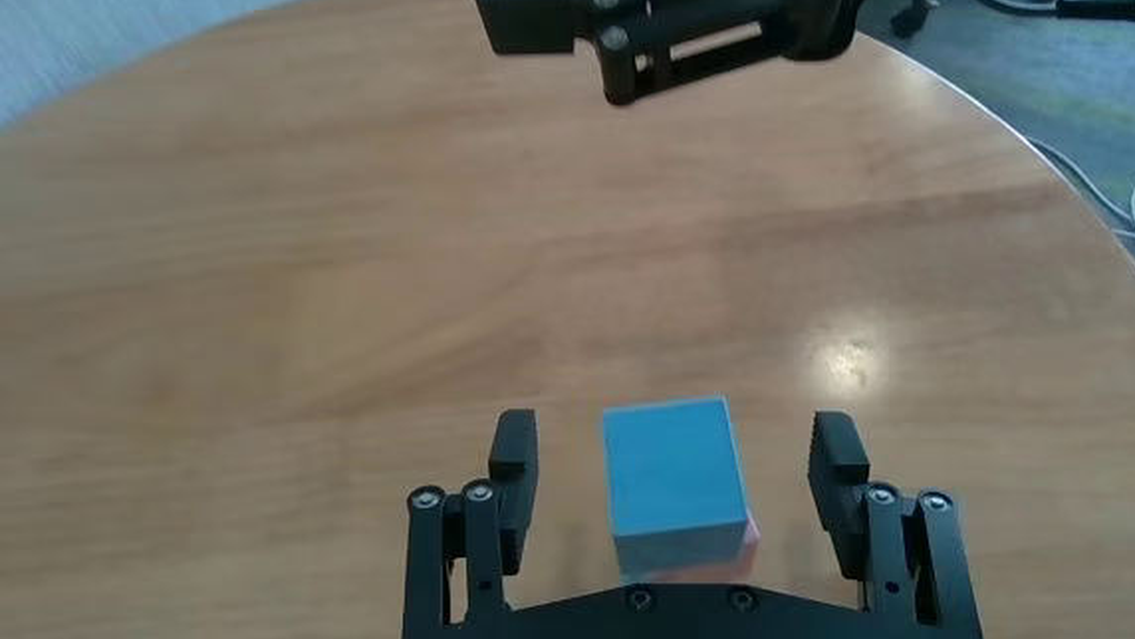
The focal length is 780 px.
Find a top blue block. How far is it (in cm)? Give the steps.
Location: (671, 459)
Edges: (608, 473), (739, 461)
Span in the image = sqrt((739 - 608)^2 + (473 - 461)^2) = 132 px
Actual span: about 2.9 cm
Distance from the camera = focal length * actual span / span in the image = 780 * 2.9 / 132 = 17.1 cm
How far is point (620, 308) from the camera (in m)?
0.32
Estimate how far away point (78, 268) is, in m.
0.35
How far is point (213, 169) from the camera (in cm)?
38.5
